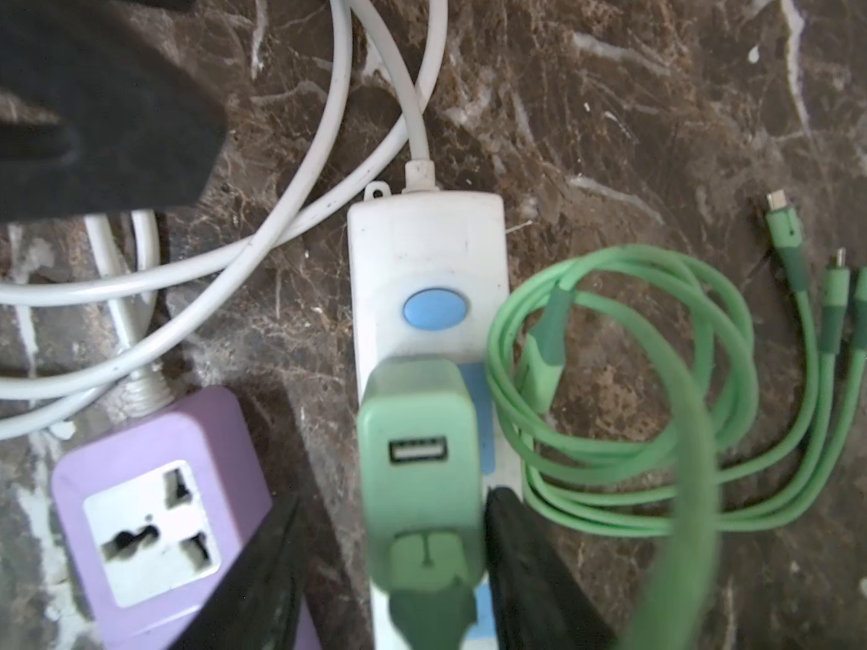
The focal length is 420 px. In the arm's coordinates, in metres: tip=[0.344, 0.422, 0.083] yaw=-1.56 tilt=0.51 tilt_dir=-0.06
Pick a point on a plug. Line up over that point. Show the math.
Plug: at (420, 454)
Spot straight below the gripper: (391, 512)
Gap right in the picture: about 0.006 m
Gap up in the picture: about 0.014 m
Picture right, in the arm's axes = (cos(yaw), sin(yaw)) = (cos(-1.56), sin(-1.56)) = (0.011, -1.000)
Picture up, in the arm's axes = (-sin(yaw), cos(yaw)) = (1.000, 0.011)
Move = gap right * picture right + gap up * picture up = 0.006 * (0.011, -1.000) + 0.014 * (1.000, 0.011) = (0.014, -0.006) m
Target = tip + move = (0.344, 0.422) + (0.014, -0.006) = (0.358, 0.416) m
Length of the move = sqrt(0.014^2 + (-0.006)^2) = 0.015 m
Already lined up (within 0.02 m)? 0.015 < 0.02, so yes
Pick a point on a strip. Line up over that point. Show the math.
Strip: at (423, 242)
Spot straight below the gripper: (391, 512)
Gap right in the picture: about 0.012 m
Gap up in the picture: about 0.062 m
Picture right, in the arm's axes = (cos(yaw), sin(yaw)) = (cos(-1.56), sin(-1.56)) = (0.011, -1.000)
Picture up, in the arm's axes = (-sin(yaw), cos(yaw)) = (1.000, 0.011)
Move = gap right * picture right + gap up * picture up = 0.012 * (0.011, -1.000) + 0.062 * (1.000, 0.011) = (0.062, -0.011) m
Target = tip + move = (0.344, 0.422) + (0.062, -0.011) = (0.406, 0.411) m
Length of the move = sqrt(0.062^2 + (-0.011)^2) = 0.063 m
Already lined up (within 0.02 m)? 0.063 >= 0.02, so no
